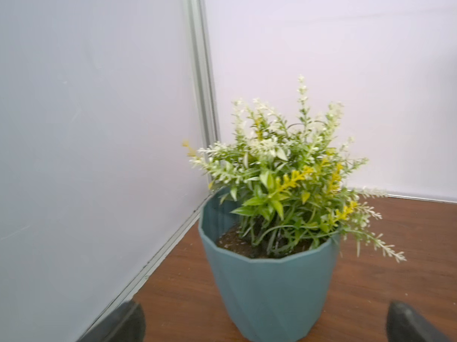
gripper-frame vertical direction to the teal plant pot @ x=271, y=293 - down
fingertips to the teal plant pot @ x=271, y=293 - 11.7 centimetres
